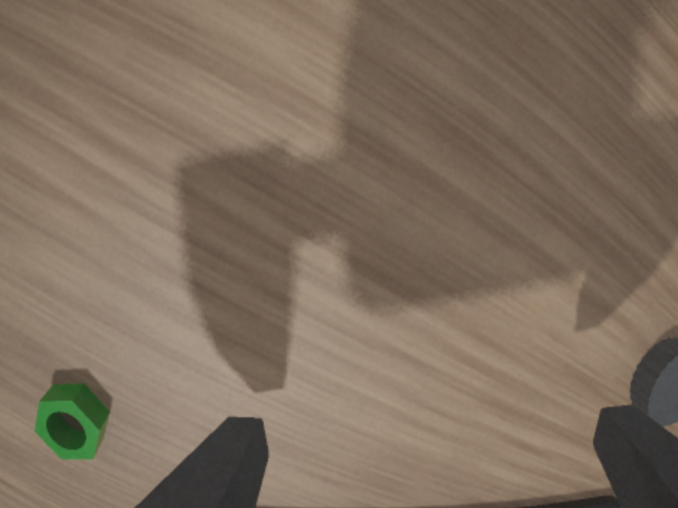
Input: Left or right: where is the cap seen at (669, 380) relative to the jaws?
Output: right
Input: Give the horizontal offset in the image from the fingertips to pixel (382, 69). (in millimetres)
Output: left: 13 millimetres
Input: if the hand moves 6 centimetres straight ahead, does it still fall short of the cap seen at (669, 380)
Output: no
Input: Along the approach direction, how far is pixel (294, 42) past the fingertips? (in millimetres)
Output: 24 millimetres
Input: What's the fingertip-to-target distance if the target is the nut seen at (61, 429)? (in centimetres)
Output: 10.6 centimetres
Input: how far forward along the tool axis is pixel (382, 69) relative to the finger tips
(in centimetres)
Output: 2.8 centimetres
